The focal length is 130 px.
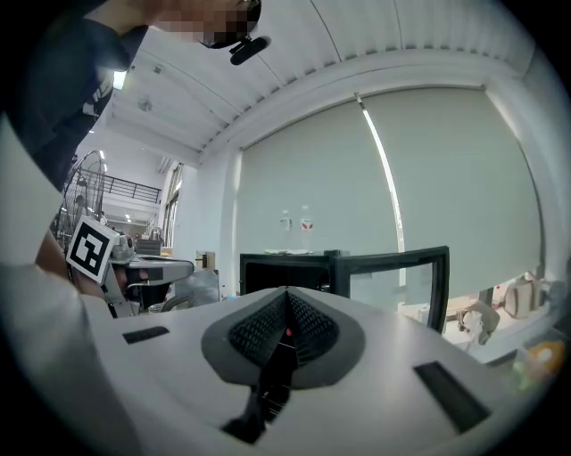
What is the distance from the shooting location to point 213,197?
6.067 feet

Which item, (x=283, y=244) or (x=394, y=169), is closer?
(x=394, y=169)

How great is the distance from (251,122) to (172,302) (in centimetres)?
238.8

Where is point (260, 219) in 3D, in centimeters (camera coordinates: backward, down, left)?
(-154.5, -7.1, 33.3)

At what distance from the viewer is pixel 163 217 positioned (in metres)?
5.08

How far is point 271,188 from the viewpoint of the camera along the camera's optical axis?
1514 mm

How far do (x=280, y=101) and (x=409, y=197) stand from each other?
1.72 metres

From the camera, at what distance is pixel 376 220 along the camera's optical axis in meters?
0.92

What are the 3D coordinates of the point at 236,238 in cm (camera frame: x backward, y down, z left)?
(-173.4, 17.1, 69.6)

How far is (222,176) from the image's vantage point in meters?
1.80

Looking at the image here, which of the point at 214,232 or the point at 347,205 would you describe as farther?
the point at 214,232

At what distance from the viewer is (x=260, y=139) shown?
176.9 centimetres

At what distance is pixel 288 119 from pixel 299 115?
153 millimetres

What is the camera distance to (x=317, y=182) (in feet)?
4.00

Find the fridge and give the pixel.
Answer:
(281, 268)

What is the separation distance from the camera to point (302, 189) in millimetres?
1294

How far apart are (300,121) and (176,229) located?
11.649 feet

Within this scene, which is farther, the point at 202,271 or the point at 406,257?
the point at 202,271
